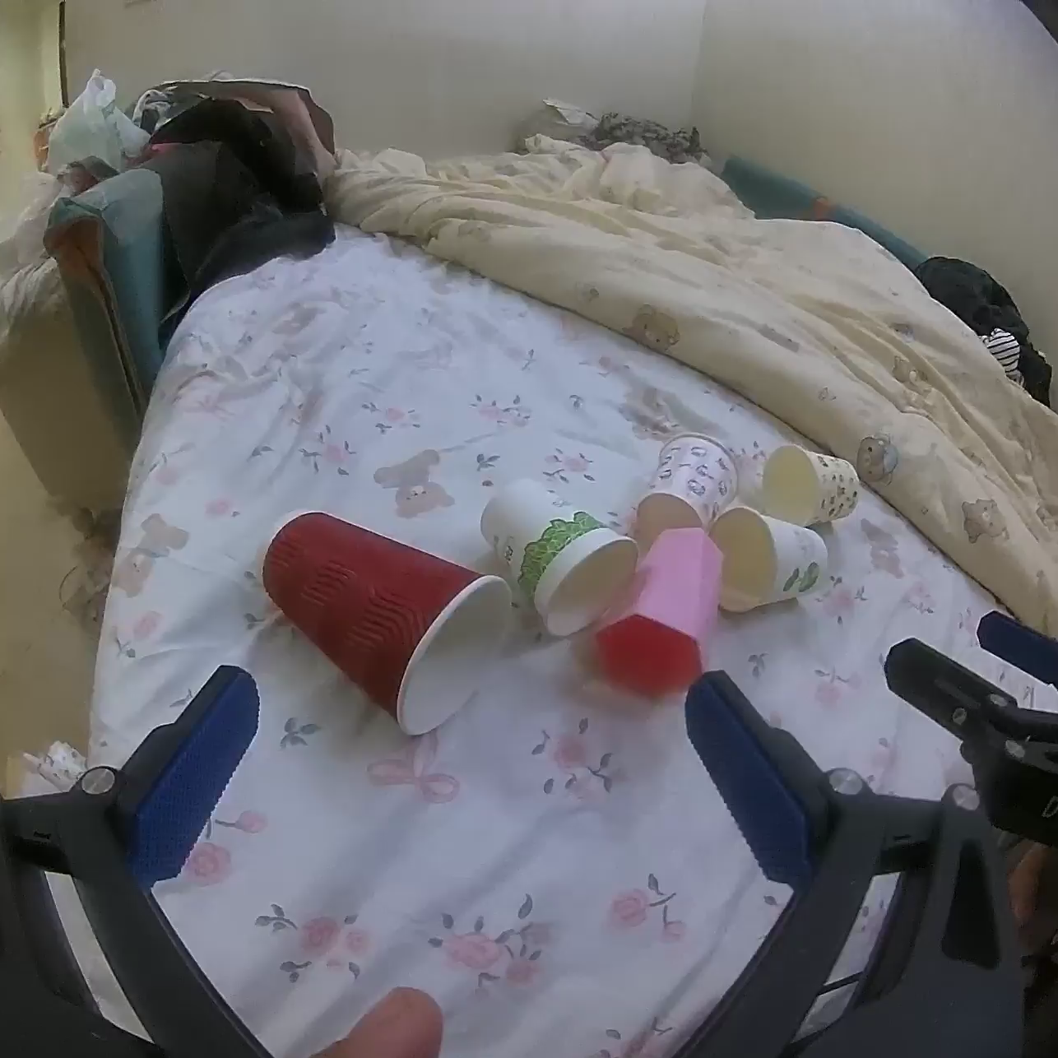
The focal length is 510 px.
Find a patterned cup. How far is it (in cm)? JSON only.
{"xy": [807, 488], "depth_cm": 33.2}
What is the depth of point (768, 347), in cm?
46.0
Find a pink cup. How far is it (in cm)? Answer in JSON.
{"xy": [652, 644], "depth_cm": 25.5}
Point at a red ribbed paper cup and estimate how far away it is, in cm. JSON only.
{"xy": [415, 625], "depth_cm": 20.9}
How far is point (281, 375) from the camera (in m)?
0.444
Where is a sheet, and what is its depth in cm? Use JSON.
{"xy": [542, 863], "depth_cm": 20.9}
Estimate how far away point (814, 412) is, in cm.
42.7
